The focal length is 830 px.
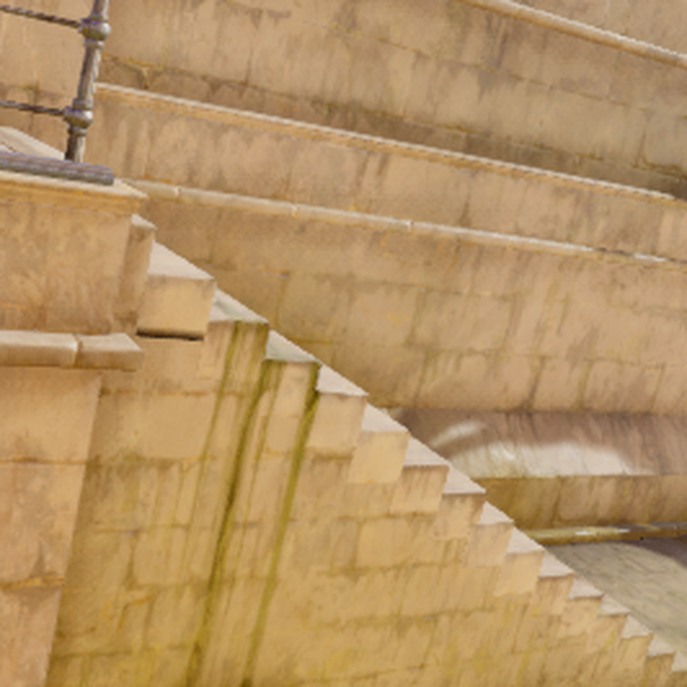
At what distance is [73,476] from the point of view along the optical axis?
371 cm

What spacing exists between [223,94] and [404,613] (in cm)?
405

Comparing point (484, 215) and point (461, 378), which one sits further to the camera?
point (461, 378)

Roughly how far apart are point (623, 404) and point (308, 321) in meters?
4.58

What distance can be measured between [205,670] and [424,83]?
534 cm

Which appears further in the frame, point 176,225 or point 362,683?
point 176,225

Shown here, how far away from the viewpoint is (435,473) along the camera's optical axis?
202 inches

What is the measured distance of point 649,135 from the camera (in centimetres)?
954

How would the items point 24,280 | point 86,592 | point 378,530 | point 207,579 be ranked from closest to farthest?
1. point 24,280
2. point 86,592
3. point 207,579
4. point 378,530

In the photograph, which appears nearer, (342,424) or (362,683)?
(342,424)

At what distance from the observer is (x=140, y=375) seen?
3.80 m

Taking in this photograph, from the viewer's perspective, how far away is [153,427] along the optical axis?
12.9 ft

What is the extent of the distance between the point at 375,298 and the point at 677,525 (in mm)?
5231

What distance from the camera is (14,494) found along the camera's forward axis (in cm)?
357

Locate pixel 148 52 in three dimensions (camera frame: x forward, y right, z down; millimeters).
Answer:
(6072, -1511, -2266)

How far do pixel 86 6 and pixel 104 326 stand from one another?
8.97 ft

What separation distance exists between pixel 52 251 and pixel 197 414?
1.16 metres

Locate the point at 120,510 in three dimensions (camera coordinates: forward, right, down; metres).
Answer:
(3.98, -1.10, 0.80)

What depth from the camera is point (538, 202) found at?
8668 mm

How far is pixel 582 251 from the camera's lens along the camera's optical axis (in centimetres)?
905

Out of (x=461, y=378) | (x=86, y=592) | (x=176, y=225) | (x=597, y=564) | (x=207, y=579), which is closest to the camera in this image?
(x=86, y=592)

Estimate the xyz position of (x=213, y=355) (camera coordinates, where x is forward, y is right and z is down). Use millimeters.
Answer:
(3980, -646, 48)

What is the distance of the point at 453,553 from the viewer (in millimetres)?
5446
